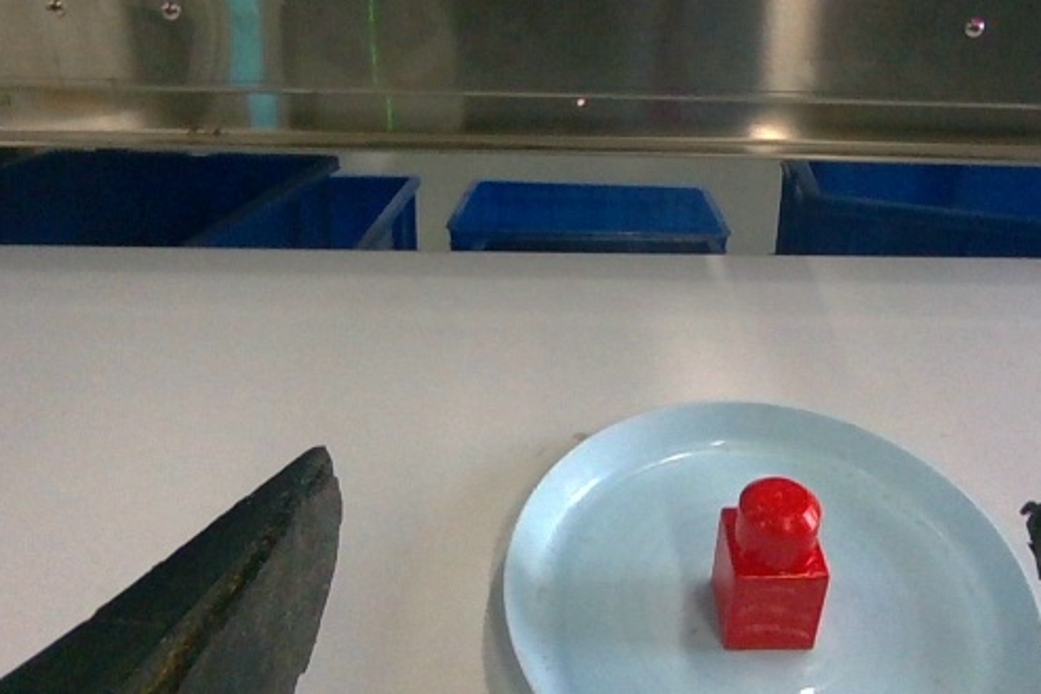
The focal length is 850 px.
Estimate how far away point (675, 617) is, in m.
0.304
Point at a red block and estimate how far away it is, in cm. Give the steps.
Pixel: (772, 576)
Edge pixels: (715, 563), (827, 563)
Apparent size = 827 - 715 = 112 px
True size: about 3.7 cm
Distance from the camera = focal length * true size / apparent size = 850 * 3.7 / 112 = 28.1 cm
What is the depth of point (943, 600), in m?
0.312
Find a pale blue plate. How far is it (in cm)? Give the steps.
Pixel: (921, 682)
Edge pixels: (504, 590), (1029, 590)
Apparent size = 1029 - 504 = 525 px
True size: about 18.8 cm
Distance from the camera = focal length * true size / apparent size = 850 * 18.8 / 525 = 30.4 cm
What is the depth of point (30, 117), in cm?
46.0
